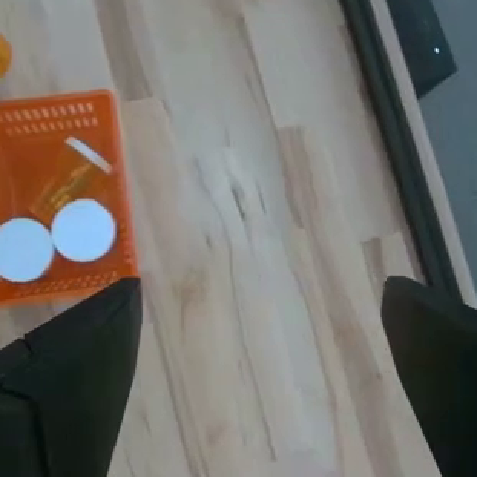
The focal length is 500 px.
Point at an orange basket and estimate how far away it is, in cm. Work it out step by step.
Location: (19, 131)
Opposite edges: (38, 99), (60, 300)
Size in the image = sqrt((60 - 38)**2 + (300 - 99)**2) = 202 px
Physical size ~ 15.4 cm
Distance from the camera = focal length * physical size / size in the image = 500 * 15.4 / 202 = 38.1 cm
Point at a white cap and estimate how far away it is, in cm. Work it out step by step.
Location: (22, 250)
Opposite edges: (20, 218), (20, 282)
Size in the image = 282 - 218 = 64 px
Physical size ~ 4.6 cm
Distance from the camera = focal length * physical size / size in the image = 500 * 4.6 / 64 = 35.9 cm
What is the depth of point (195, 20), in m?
0.46
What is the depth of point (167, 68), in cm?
45.0
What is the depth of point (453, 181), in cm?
134.9
